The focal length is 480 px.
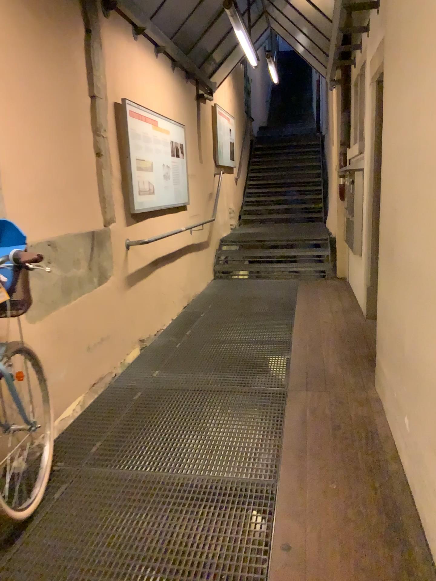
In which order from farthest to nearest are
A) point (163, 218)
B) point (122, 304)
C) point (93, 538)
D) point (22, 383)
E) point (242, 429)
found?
1. point (163, 218)
2. point (122, 304)
3. point (242, 429)
4. point (22, 383)
5. point (93, 538)

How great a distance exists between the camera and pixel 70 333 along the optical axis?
2936 millimetres

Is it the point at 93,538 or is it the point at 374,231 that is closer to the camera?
the point at 93,538

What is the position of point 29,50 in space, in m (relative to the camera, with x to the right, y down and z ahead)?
(-1.04, -1.30, 2.68)

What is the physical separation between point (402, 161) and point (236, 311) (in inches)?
121

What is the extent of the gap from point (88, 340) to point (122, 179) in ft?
4.58

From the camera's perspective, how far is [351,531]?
1.80 m

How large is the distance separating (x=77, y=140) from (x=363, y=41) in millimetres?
2450

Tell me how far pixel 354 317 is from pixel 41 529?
342 cm

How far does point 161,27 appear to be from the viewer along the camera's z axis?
436 centimetres

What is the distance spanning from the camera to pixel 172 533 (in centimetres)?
183

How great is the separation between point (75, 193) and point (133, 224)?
94 cm

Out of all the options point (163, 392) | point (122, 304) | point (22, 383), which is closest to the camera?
point (22, 383)

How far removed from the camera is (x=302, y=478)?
2.13 meters

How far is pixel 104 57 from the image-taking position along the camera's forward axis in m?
3.58

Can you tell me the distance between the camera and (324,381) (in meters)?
3.18

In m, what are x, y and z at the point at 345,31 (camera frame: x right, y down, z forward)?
(1.15, -2.26, 4.32)

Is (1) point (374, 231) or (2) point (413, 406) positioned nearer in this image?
(2) point (413, 406)

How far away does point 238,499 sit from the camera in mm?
2029

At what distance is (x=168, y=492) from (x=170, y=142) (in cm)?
375

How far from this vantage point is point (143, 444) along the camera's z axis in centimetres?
249

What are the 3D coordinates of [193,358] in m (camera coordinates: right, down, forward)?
(-0.19, 0.57, 3.72)

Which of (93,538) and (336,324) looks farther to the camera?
(336,324)
